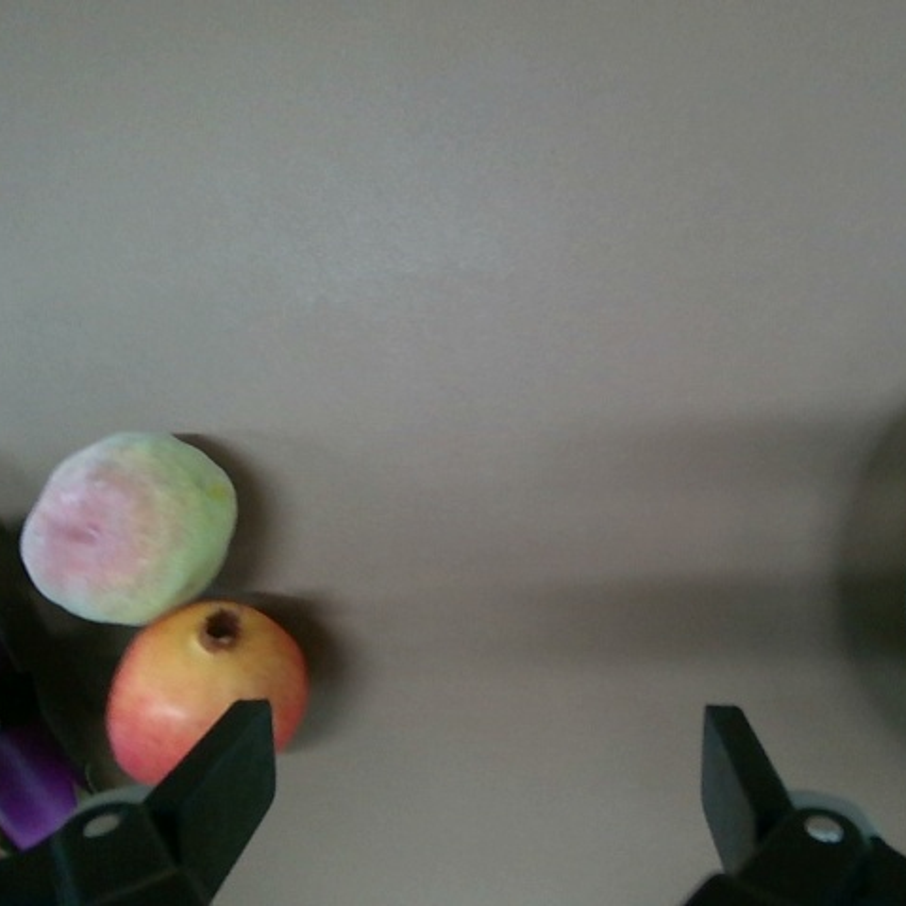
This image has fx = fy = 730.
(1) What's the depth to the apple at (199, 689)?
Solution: 27.9 cm
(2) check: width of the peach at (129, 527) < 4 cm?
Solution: no
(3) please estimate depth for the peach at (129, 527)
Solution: 27.9 cm
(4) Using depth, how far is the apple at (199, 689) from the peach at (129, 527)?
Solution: 6.8 cm
